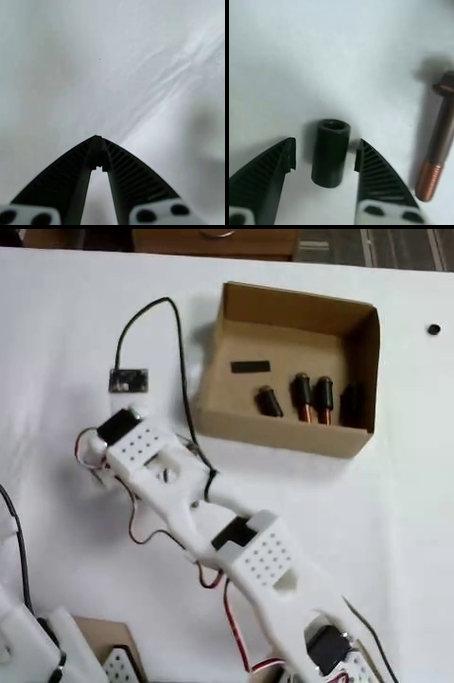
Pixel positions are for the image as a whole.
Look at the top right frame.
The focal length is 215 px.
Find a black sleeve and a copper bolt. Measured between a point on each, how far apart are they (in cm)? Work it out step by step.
Black sleeve: pixel (330, 152), depth ≈ 12.0 cm
Copper bolt: pixel (439, 158), depth ≈ 12.2 cm
Offset in the image plane ≈ 6.1 cm
Depth offset = 12.2 - 12.0 = 0.2 cm
Total distance = sqrt(offset in the image plane^2 + depth offset^2) = sqrt(6.1^2 + 0.2^2) = 6.1 cm
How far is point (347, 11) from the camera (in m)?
0.106
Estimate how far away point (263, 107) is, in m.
0.124
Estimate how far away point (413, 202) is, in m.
0.083
